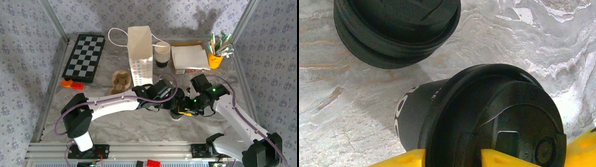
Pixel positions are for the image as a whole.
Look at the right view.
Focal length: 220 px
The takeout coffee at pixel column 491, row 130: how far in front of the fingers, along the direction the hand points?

about 0.9 centimeters

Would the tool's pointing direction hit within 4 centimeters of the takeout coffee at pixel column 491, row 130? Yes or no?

yes

